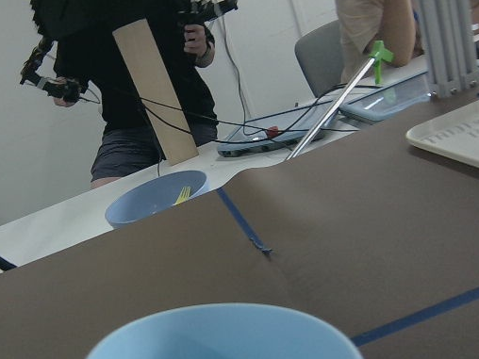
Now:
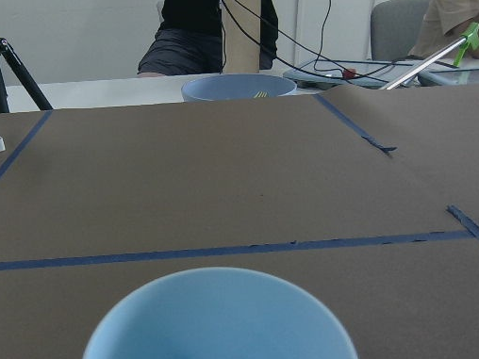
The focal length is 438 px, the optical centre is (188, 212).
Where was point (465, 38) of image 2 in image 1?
[373, 58]
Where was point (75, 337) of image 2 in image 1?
out of view
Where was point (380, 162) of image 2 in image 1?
[259, 268]
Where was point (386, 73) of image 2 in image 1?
[307, 120]
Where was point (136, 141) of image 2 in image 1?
[47, 304]
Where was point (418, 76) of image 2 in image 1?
[340, 111]
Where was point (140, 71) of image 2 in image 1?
[94, 178]
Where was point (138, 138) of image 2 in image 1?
[50, 299]
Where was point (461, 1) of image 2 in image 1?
[363, 21]
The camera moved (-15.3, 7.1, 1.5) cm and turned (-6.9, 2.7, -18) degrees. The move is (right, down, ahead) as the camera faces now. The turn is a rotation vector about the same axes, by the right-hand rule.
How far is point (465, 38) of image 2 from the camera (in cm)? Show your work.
In image 1: (373, 58)
Lens distortion: small
Without the rotation = (373, 58) rotated by (6.9, -2.7, 18) degrees = (404, 65)
Parallax in x = 404 − 465 = -61 px
Pixels from centre = 404 − 188 = 216 px
Depth = (focal length × move right − pixels from centre × move ahead) ÷ parallax = (438 × (-15.3) − 216 × 1.5) ÷ (-61) = (-6701.4 − 324) ÷ (-61) = -7025.4 ÷ (-61) = 115.2 cm
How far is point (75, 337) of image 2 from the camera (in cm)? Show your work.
In image 1: out of view, so can't triangulate
Depth ≈ 24.8 cm
